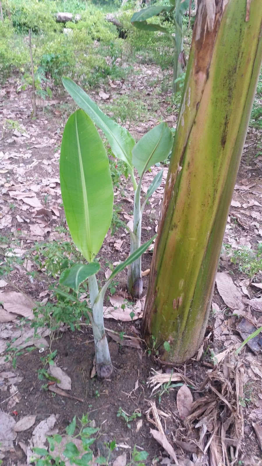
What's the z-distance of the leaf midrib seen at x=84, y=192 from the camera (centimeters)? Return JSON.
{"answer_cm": 87}
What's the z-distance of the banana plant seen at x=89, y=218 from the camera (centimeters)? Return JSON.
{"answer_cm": 89}
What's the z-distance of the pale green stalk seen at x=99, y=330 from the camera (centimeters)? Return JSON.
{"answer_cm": 103}
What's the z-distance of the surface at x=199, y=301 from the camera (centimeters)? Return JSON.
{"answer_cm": 108}
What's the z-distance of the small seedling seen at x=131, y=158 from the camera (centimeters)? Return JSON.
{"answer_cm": 113}
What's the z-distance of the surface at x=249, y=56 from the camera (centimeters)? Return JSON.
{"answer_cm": 79}
